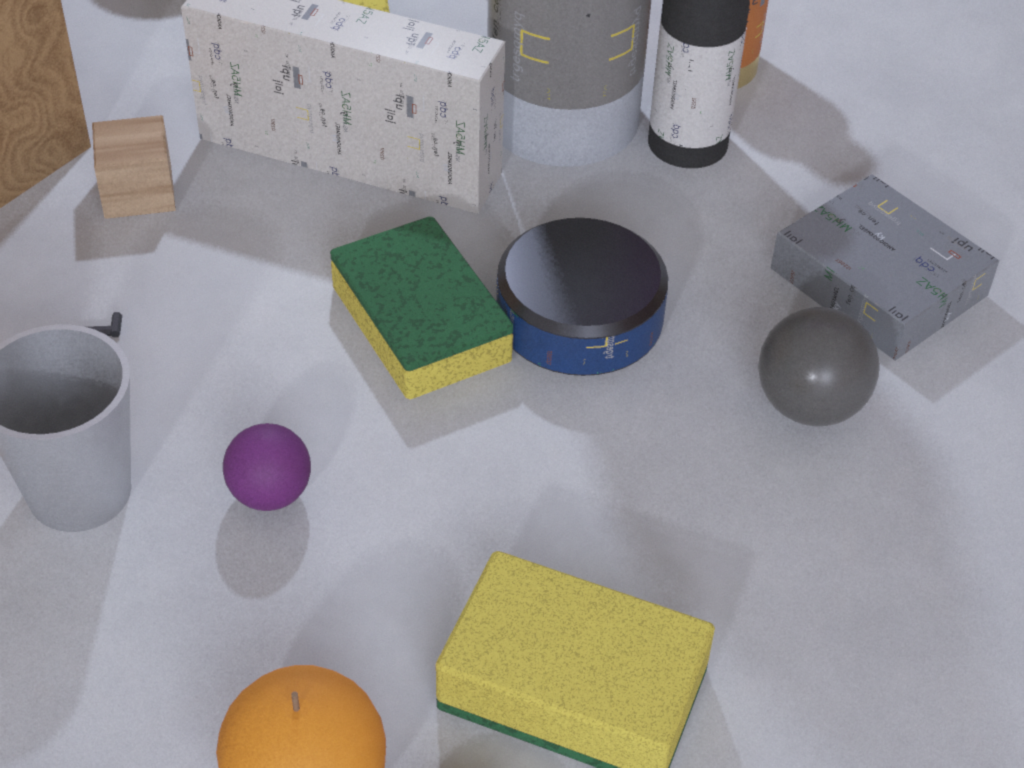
nearest pick (the spot at pixel (27,274), the ball at (266,467)):
ball at (266,467)
distance from camera to the spot at pixel (67,402) (inches):
30.4
less depth (the spot at pixel (518,562) vs the box at (884,264)):
spot at pixel (518,562)
measured distance the box at (884,264) to the ball at (266,467) (inches):
13.0
the spot at pixel (178,293) depth (inches):
34.3
far object the spot at pixel (223,51) vs the spot at pixel (18,580):
spot at pixel (223,51)
the spot at pixel (67,402) / the spot at pixel (223,51) distance (inches):
9.0
